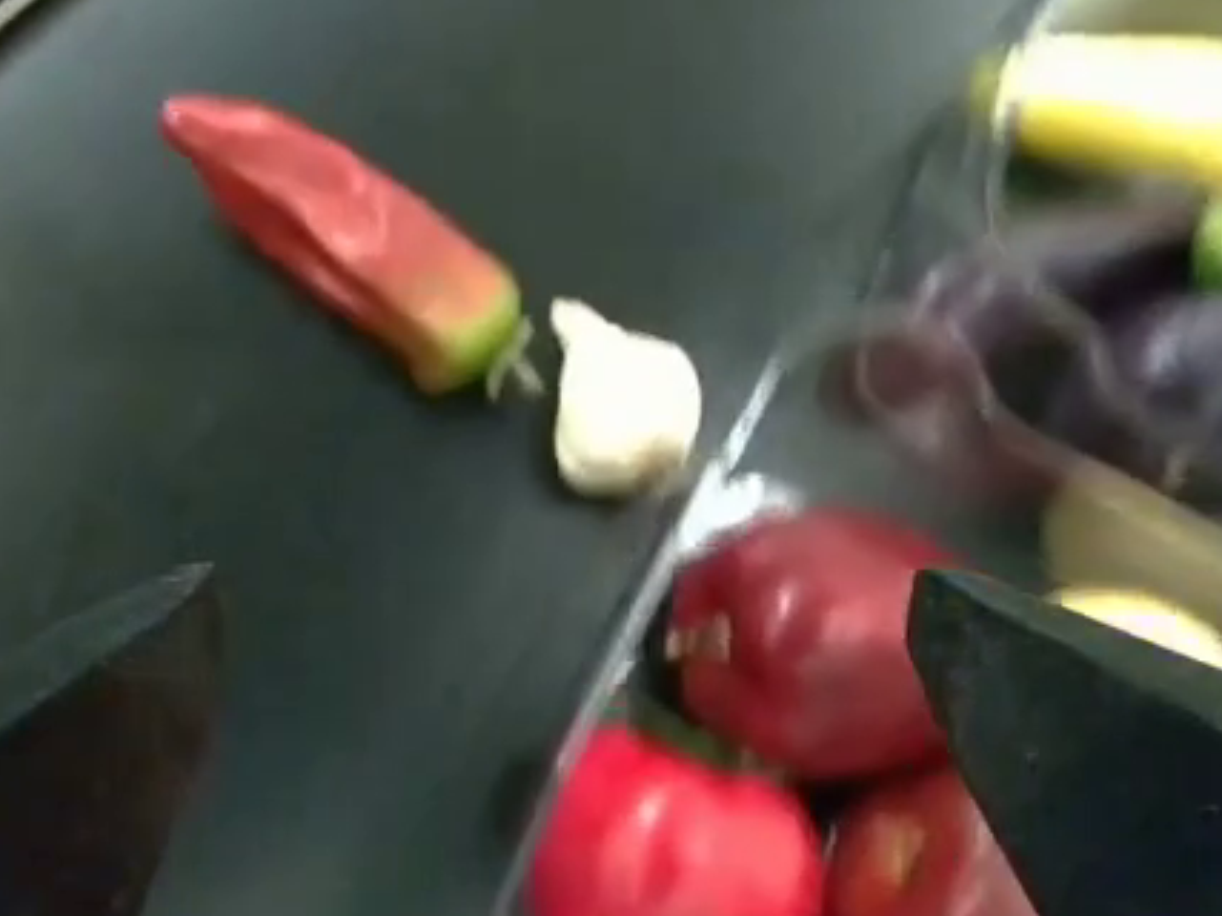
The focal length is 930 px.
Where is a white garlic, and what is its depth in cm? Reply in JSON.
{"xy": [619, 402], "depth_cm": 26.4}
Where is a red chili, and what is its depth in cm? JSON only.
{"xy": [341, 233], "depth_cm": 27.2}
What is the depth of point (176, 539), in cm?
27.9
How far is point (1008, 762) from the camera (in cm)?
9.0
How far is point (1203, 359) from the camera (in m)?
0.244
